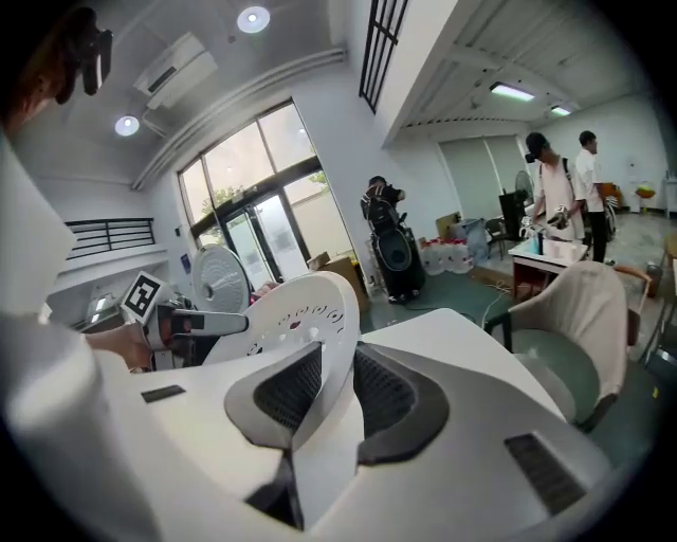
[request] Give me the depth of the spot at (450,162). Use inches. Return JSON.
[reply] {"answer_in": 101.3}
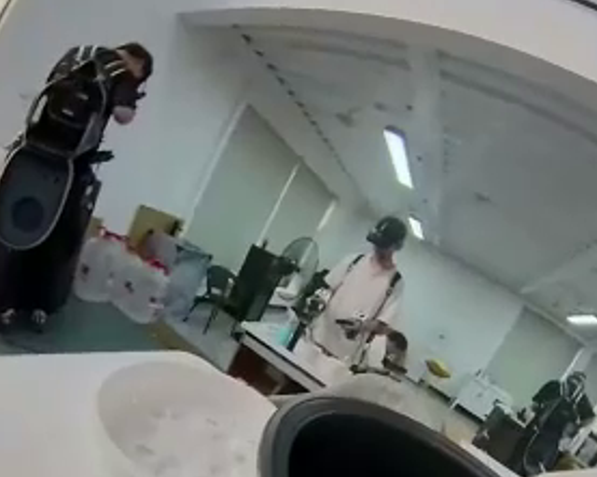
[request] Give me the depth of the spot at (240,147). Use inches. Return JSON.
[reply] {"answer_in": 155.5}
